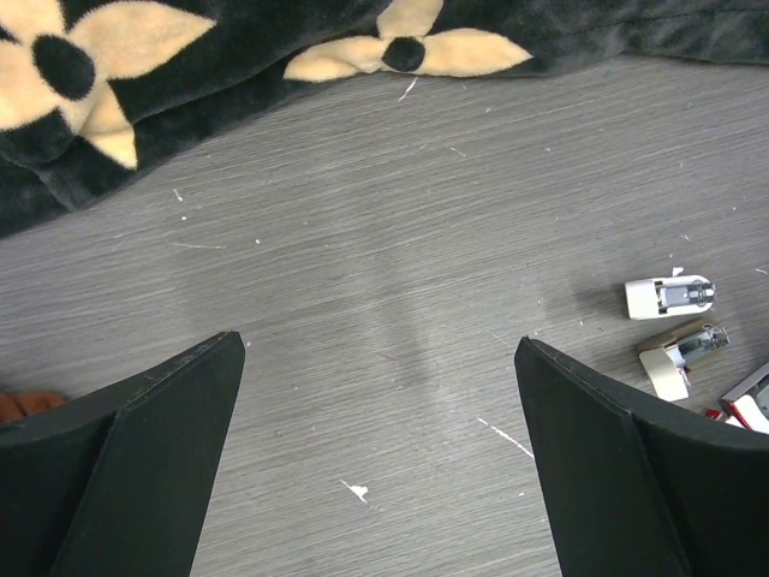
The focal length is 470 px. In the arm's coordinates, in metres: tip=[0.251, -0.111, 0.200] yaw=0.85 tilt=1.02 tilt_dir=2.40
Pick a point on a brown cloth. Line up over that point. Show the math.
Brown cloth: pixel (19, 405)
Going straight down, the gripper lands at: (370, 350)
Offset right in the image ≈ -0.225 m
Offset up in the image ≈ -0.038 m
Image right, in the arm's axes = (cos(yaw), sin(yaw)) = (cos(0.85), sin(0.85)) = (0.660, 0.751)
Image up, in the arm's axes = (-sin(yaw), cos(yaw)) = (-0.751, 0.660)
Move = offset right × image right + offset up × image up = -0.225 × (0.660, 0.751) + (-0.038) × (-0.751, 0.660) = (-0.120, -0.194) m
Goal = tip + move = (0.251, -0.111) + (-0.120, -0.194) = (0.131, -0.305) m
Distance to move = √((-0.120)² + (-0.194)²) = 0.228 m
Already lined up (within 0.02 m)? 0.228 ≥ 0.02, so no
